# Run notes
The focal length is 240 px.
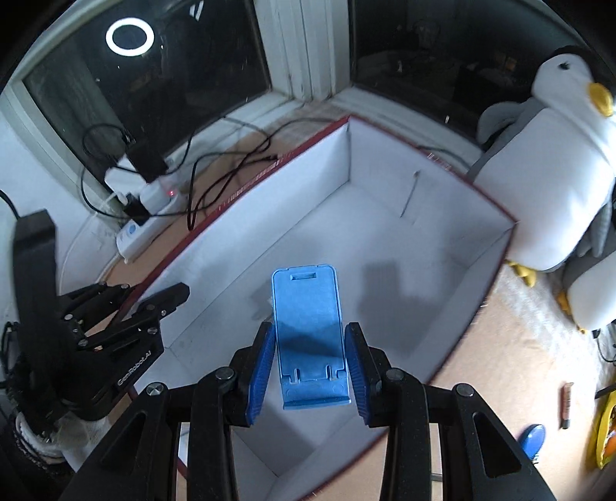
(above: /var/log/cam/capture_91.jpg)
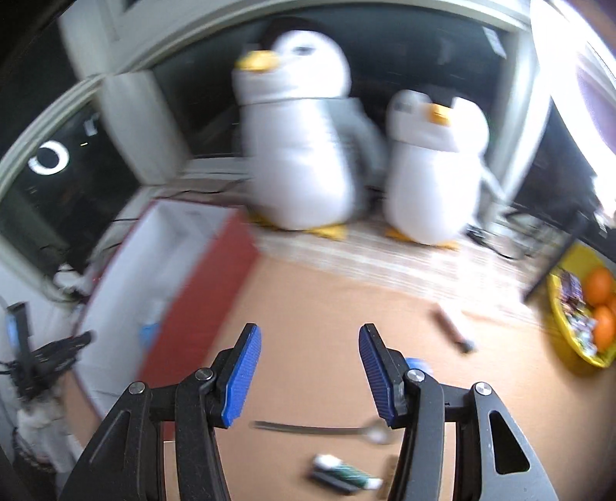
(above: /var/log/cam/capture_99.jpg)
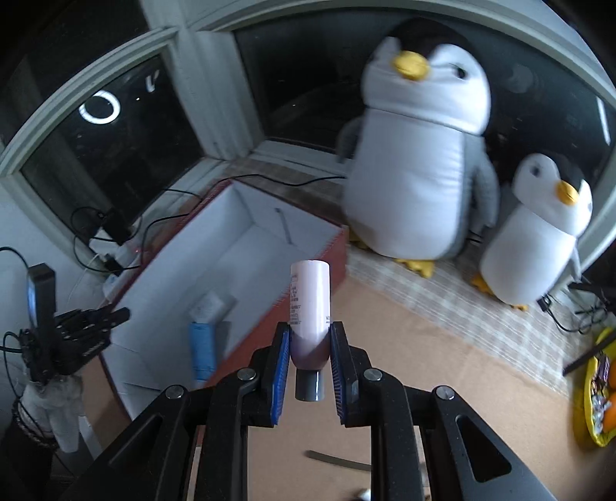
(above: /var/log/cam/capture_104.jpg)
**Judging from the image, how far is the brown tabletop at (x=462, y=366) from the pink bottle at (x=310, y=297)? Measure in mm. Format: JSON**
{"result_mm": 239}

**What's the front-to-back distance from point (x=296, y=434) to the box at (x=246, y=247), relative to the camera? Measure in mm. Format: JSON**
{"result_mm": 143}

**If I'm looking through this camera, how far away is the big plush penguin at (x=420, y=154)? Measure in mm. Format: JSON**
{"result_mm": 185}

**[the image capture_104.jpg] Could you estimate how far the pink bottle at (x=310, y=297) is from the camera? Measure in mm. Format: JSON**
{"result_mm": 110}

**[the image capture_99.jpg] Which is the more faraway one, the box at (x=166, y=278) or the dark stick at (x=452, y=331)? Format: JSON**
{"result": "box"}

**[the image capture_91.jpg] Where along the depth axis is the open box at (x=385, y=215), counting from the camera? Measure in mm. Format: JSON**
{"result_mm": 262}

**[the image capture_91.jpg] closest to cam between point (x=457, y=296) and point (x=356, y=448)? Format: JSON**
{"result": "point (x=356, y=448)"}

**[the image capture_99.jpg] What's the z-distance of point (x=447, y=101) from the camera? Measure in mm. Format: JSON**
{"result_mm": 159}

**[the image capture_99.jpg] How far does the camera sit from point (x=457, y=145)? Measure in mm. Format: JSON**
{"result_mm": 183}

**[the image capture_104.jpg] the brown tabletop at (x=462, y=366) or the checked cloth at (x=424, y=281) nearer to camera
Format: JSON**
{"result": "brown tabletop"}

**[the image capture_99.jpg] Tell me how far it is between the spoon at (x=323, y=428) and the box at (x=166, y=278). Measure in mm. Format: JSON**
{"result_mm": 330}

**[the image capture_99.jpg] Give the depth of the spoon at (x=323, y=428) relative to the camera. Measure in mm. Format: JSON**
{"result_mm": 211}

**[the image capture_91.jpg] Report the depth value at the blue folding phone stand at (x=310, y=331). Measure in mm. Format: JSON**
{"result_mm": 119}

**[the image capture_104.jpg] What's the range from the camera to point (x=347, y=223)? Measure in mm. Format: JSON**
{"result_mm": 358}

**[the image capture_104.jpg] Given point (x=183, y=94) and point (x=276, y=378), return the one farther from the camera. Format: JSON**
{"result": "point (x=183, y=94)"}

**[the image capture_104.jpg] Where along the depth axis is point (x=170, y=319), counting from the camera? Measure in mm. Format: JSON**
{"result_mm": 314}

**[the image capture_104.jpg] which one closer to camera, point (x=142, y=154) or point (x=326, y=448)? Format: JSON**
{"result": "point (x=326, y=448)"}

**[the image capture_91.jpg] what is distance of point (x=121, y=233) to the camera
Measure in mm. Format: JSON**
{"result_mm": 268}

